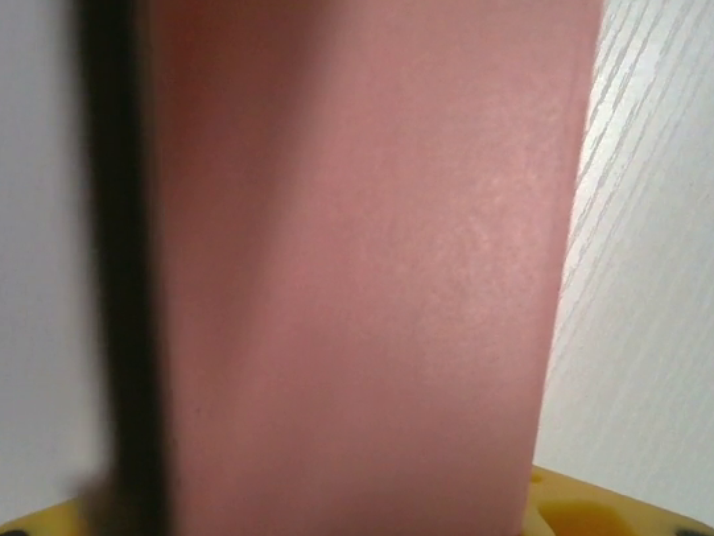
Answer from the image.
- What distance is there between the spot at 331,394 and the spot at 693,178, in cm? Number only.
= 14.7
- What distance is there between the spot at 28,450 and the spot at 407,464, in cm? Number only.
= 14.2
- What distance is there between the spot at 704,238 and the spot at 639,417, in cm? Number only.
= 6.1
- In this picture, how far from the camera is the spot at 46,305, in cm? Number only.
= 14.3
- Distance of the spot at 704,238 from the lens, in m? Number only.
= 0.160
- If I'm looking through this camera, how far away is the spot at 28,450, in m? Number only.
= 0.151
